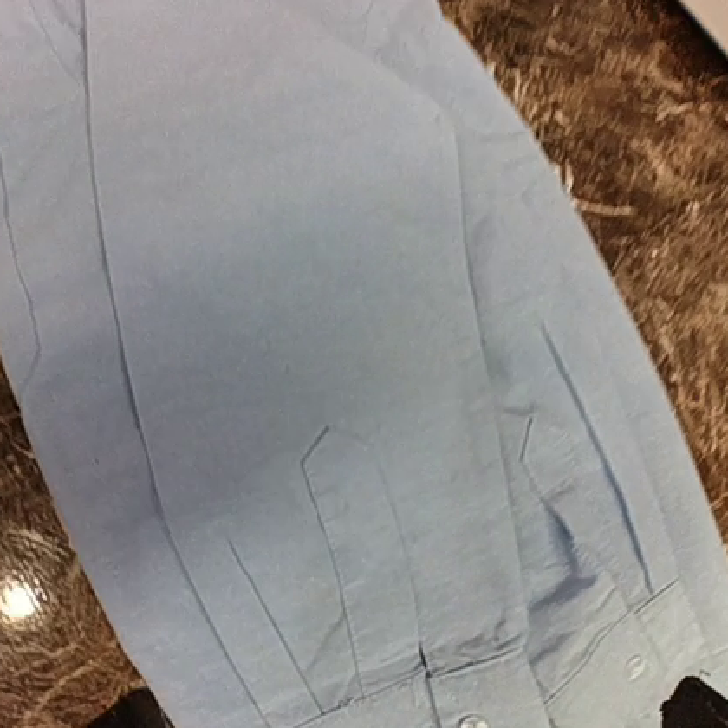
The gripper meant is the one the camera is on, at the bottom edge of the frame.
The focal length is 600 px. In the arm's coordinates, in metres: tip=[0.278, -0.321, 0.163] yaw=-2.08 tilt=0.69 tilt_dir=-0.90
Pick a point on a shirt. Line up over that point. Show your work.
Shirt: pixel (373, 479)
Spot straight below the gripper: (311, 625)
Gap right in the picture ≈ 0.024 m
Gap up in the picture ≈ 0.057 m
Picture right, in the arm's axes = (cos(yaw), sin(yaw)) = (cos(-2.08), sin(-2.08)) = (-0.487, -0.873)
Picture up, in the arm's axes = (-sin(yaw), cos(yaw)) = (0.873, -0.487)
Move = gap right × picture right + gap up × picture up = 0.024 × (-0.487, -0.873) + 0.057 × (0.873, -0.487) = (0.038, -0.049) m
New position = tip + move = (0.278, -0.321) + (0.038, -0.049) = (0.316, -0.370) m
Length of the move = √(0.038² + (-0.049)²) = 0.062 m
Lined up to begin with (within 0.02 m)? 0.062 ≥ 0.02, so no
